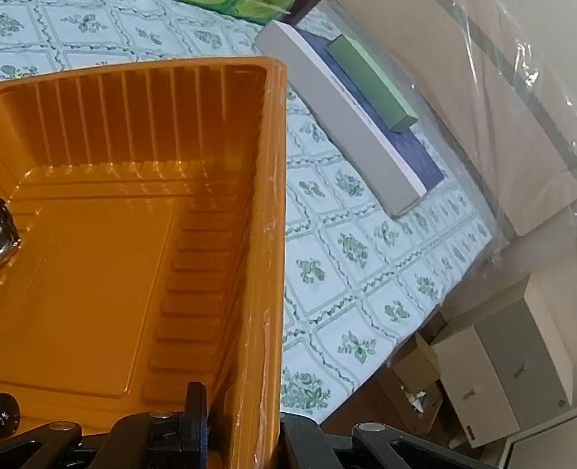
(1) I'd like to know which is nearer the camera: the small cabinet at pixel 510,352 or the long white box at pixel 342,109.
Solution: The long white box.
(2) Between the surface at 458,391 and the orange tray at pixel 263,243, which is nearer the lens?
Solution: The orange tray at pixel 263,243.
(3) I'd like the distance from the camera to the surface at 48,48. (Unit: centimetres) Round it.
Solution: 36 centimeters.
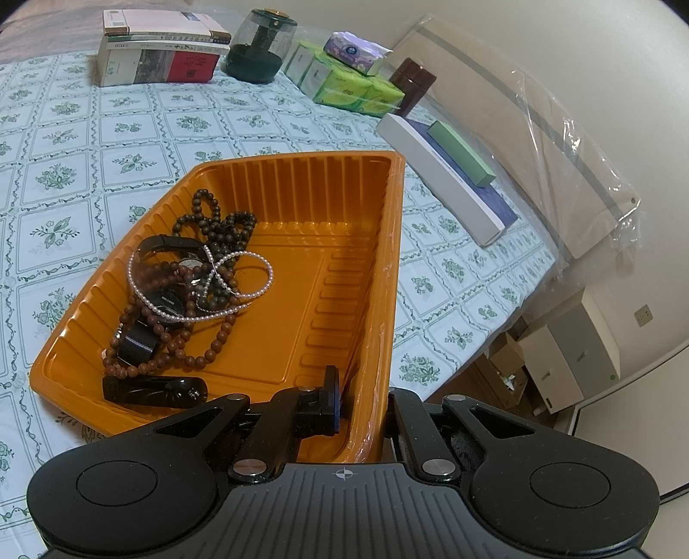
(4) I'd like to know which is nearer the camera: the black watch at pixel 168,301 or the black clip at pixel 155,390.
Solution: The black clip.
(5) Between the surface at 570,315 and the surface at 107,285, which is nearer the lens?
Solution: The surface at 107,285.
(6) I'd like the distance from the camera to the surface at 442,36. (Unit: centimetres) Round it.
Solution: 129 centimeters.
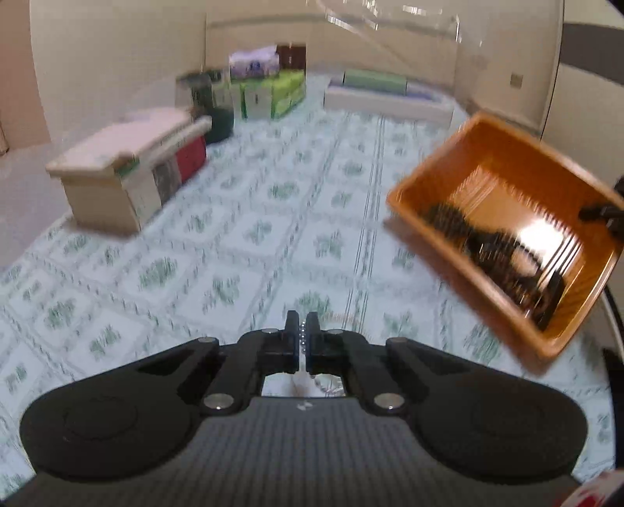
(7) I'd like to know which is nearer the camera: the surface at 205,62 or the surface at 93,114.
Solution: The surface at 93,114.
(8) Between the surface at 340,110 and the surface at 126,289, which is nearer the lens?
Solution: The surface at 126,289.
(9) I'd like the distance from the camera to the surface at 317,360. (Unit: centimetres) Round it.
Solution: 10 centimeters.
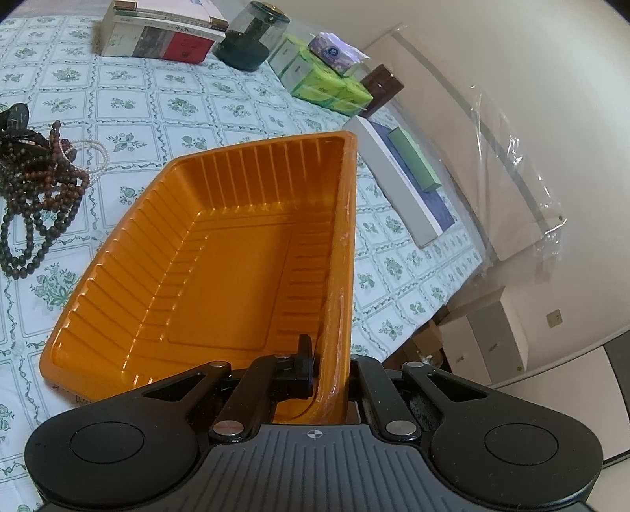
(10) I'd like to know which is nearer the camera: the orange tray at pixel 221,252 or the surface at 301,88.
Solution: The orange tray at pixel 221,252.
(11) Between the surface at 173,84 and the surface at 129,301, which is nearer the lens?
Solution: The surface at 129,301.
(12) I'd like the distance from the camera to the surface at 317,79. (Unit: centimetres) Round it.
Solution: 58 centimeters.
